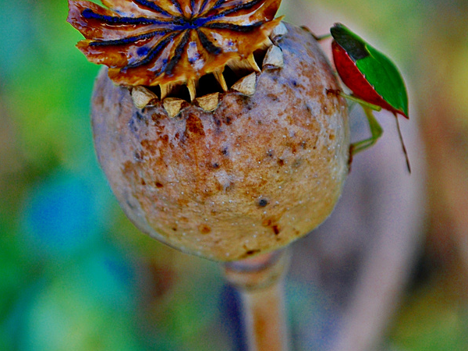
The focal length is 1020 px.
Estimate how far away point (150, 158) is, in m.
0.100
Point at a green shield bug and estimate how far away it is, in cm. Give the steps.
Location: (370, 81)
Edge pixels: (339, 23), (410, 172)
Size in pixels = sqrt((410 - 339)^2 + (172 - 23)^2) = 165 px
Physical size: about 1.7 cm
Distance from the camera = focal length * physical size / size in pixels = 1020 * 1.7 / 165 = 10.5 cm
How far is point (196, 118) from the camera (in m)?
0.097
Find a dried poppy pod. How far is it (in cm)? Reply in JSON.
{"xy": [210, 99], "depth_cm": 9.6}
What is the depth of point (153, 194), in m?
0.102
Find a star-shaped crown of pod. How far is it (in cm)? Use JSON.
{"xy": [182, 13], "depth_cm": 10.1}
